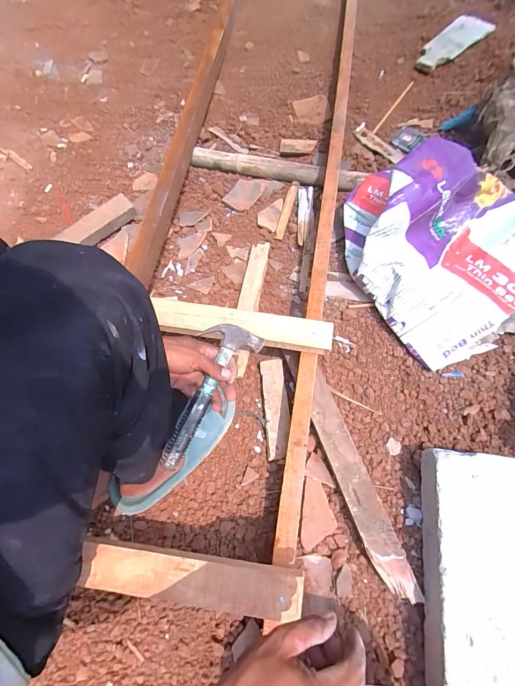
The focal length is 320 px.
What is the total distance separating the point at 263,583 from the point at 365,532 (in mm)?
191

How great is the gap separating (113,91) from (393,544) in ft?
4.840

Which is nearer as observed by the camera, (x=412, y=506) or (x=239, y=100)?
(x=412, y=506)

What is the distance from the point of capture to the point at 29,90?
109.7 cm

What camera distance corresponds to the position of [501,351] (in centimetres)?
69.6

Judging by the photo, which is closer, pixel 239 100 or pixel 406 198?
pixel 406 198

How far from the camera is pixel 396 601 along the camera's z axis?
1.768 feet

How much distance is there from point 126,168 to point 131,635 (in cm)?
111.5

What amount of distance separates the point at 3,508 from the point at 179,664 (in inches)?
19.20

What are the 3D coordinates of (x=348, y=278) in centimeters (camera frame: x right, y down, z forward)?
(22.2, -15.9, 79.1)

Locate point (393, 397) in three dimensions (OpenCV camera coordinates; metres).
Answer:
(0.283, 0.114, 0.675)

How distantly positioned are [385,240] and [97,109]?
1.038 metres

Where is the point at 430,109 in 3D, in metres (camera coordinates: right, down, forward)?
(0.511, -0.690, 0.955)

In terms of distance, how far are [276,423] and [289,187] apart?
64.3 centimetres

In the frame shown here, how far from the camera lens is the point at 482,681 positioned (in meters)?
0.434

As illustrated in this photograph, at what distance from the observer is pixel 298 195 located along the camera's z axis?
2.878 feet

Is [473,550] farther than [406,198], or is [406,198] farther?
[406,198]

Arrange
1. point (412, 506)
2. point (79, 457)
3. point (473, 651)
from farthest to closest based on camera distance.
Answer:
point (412, 506) > point (473, 651) > point (79, 457)

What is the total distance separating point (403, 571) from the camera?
52.7 cm

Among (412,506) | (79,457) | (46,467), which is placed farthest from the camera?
(412,506)

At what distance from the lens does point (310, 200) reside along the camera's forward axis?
2.816 feet

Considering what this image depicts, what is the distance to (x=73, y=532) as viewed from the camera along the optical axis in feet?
0.947

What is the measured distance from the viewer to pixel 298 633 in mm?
298
